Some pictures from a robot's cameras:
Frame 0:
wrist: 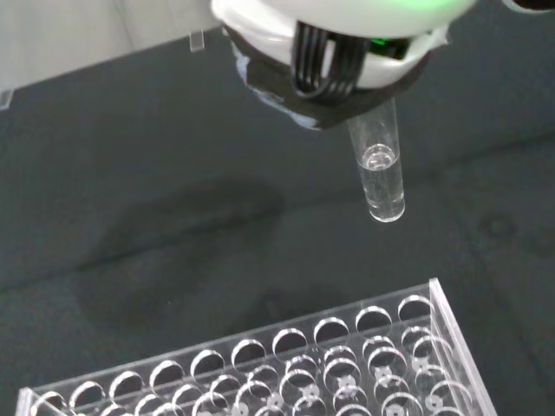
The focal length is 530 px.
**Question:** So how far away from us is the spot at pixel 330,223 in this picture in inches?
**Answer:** Roughly 17.0 inches.

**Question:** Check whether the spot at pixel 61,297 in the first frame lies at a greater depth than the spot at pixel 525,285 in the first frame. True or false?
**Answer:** true

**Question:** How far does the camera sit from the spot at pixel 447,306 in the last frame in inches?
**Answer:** Around 11.6 inches.

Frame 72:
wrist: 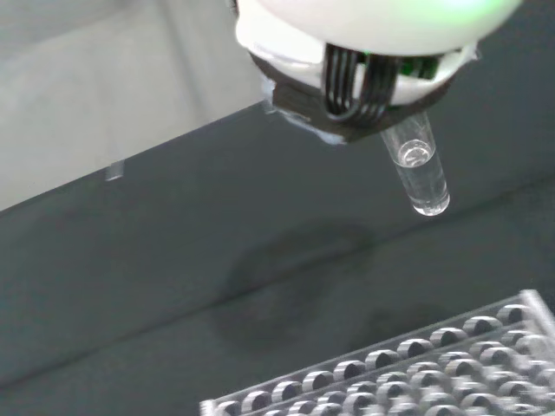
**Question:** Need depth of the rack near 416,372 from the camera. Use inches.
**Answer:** That's 15.3 inches.

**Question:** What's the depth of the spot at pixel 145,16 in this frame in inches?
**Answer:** The camera is 58.8 inches from the spot at pixel 145,16.

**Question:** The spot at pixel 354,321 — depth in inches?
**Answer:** I'd estimate 18.9 inches.

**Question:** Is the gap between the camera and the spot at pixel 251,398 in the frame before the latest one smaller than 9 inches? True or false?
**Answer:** false

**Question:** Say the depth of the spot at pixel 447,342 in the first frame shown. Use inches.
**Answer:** About 11.5 inches.

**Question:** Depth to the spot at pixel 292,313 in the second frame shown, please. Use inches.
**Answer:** 20.0 inches from the camera.

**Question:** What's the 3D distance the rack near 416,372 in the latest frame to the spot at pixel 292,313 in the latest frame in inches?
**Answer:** That's roughly 5.9 inches.

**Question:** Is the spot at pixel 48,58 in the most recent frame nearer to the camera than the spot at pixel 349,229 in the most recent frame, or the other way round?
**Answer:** The spot at pixel 349,229 in the most recent frame, it seems.

